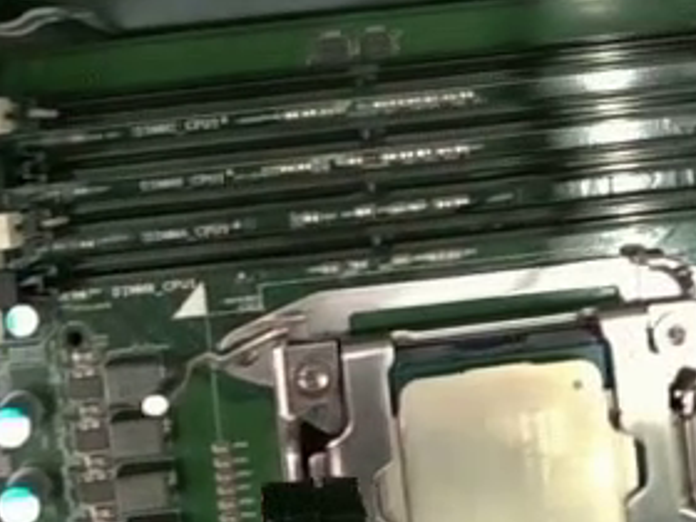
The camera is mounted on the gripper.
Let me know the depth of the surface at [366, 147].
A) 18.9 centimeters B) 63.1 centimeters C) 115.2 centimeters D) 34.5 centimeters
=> A
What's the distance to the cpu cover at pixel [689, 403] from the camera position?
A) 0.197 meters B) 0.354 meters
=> A
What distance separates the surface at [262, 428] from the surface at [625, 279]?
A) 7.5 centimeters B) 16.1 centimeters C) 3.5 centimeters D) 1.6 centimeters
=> A
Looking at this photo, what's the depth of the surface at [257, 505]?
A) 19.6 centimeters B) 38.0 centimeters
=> A
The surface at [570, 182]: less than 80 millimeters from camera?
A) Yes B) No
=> B
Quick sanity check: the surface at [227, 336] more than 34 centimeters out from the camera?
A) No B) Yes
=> A
